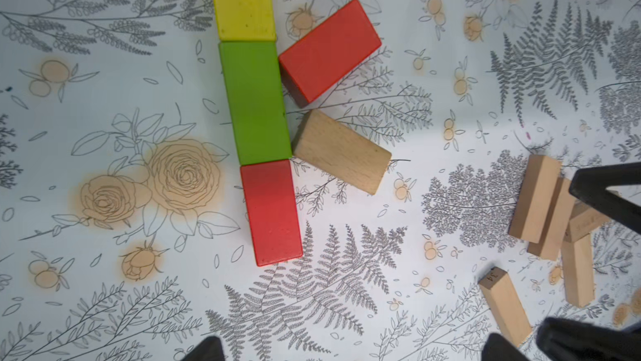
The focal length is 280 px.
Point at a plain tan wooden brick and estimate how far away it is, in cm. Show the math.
Location: (329, 146)
Endpoints: (299, 129), (384, 173)
Size in the image = sqrt((384 - 299)**2 + (173 - 129)**2) = 96 px
Real size ~ 6.0 cm
Distance = focal length * real size / size in the image = 280 * 6.0 / 96 = 17.5 cm
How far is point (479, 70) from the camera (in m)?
0.231
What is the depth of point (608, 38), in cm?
27.6
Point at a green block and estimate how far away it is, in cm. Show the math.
Location: (249, 58)
Endpoints: (229, 104), (282, 96)
Size in the image = sqrt((282 - 229)**2 + (104 - 96)**2) = 54 px
Real size ~ 2.9 cm
Distance = focal length * real size / size in the image = 280 * 2.9 / 54 = 15.0 cm
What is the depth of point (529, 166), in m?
0.261
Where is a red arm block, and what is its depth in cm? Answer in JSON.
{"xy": [321, 58], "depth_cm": 16.1}
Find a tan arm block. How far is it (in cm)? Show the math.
Location: (543, 167)
Endpoints: (523, 239), (546, 156)
Size in the image = sqrt((546 - 523)**2 + (239 - 156)**2) = 86 px
Real size ~ 7.4 cm
Distance = focal length * real size / size in the image = 280 * 7.4 / 86 = 24.1 cm
